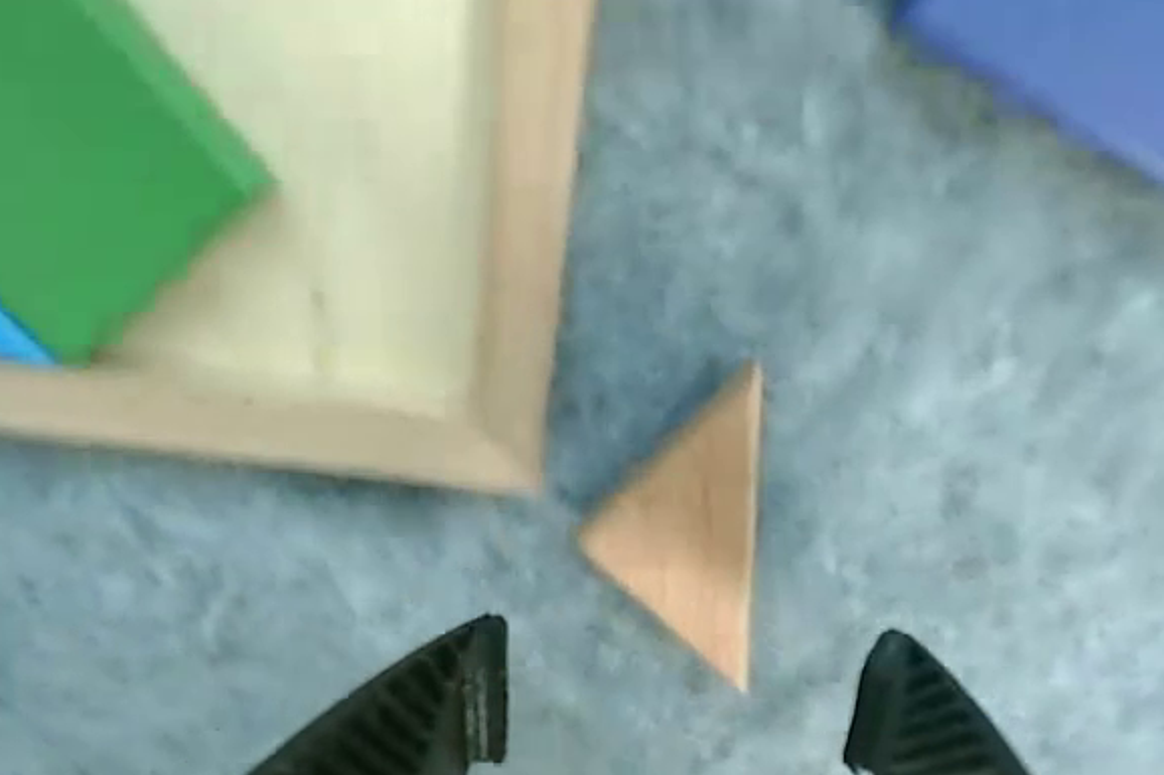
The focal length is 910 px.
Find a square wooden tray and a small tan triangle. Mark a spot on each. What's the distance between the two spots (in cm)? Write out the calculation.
Square wooden tray: pixel (365, 331), depth: about 11.7 cm
Small tan triangle: pixel (673, 534), depth: about 12.9 cm
Gap across the image: about 4.9 cm
Depth gap = 12.9 - 11.7 = 1.2 cm
Total distance = sqrt(gap across the image^2 + depth gap^2) = sqrt(4.9^2 + 1.2^2) = 5.0 cm
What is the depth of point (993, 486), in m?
0.128
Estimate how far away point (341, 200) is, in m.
0.110
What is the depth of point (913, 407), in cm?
12.3
